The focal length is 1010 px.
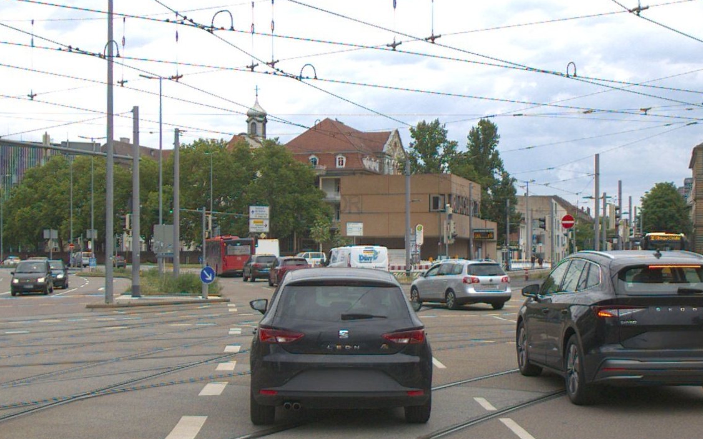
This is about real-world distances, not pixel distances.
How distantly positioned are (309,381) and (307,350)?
0.25m

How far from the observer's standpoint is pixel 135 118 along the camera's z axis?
40.7 metres

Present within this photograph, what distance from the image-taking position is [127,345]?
707 inches

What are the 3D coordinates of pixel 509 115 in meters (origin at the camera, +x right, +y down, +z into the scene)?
(4.98, -3.13, 31.86)

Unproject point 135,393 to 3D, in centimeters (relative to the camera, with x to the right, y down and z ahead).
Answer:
(-248, 191, 1161)

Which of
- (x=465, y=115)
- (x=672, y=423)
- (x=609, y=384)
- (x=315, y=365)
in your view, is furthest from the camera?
(x=465, y=115)

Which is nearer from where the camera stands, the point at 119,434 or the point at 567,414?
the point at 119,434

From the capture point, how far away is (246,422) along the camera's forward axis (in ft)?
30.8

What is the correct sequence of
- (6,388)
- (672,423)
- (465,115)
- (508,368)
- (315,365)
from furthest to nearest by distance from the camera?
(465,115) → (508,368) → (6,388) → (672,423) → (315,365)

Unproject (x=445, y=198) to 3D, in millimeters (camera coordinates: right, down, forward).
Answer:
(7342, -1576, 78766)

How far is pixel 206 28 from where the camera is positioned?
58.1 ft

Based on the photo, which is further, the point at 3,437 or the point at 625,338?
the point at 625,338

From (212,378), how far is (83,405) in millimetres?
2597

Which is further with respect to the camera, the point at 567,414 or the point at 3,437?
the point at 567,414

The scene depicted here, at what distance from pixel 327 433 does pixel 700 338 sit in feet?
12.4

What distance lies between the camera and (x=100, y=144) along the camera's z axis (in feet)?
133

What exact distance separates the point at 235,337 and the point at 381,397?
11.3 metres

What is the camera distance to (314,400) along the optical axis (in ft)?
28.1

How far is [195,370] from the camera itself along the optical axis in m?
14.0

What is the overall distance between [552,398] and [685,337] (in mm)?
1849

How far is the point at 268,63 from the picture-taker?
71.5ft

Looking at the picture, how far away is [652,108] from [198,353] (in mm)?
16515

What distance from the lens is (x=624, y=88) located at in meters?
23.8
